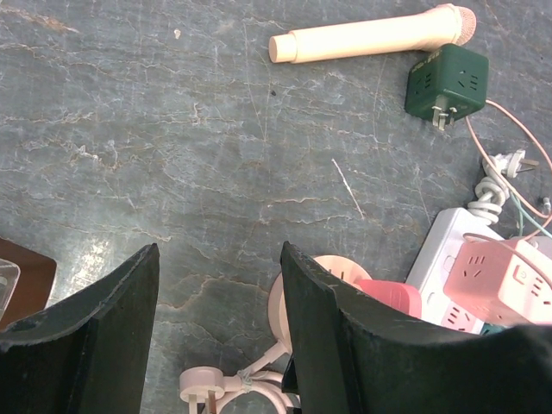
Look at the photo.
If this photo were printed on thin paper and viewed from the front, which side would the green cube adapter be on, right or left?
right
Which way should the camera turn, left or right, for the green cube adapter to leave the frame before whatever is at the centre of the current view does?
left
From the camera's view, is it false that the beige cylinder near (419,32) is to the right of the gripper?
no
